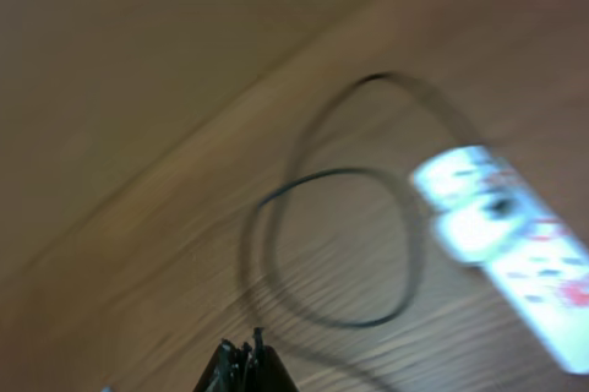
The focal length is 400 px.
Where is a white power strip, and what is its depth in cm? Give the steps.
Location: (500, 232)
Opposite edges: (513, 307), (580, 244)
Apparent span = √((580 − 513)² + (307 − 244)²) = 92 px
Actual span ≈ 7.8 cm
Distance from the camera = focal length × actual span ÷ apparent span = 400 × 7.8 ÷ 92 = 33.9 cm
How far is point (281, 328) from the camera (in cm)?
43.7
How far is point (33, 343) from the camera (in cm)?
63.9
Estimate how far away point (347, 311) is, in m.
0.408
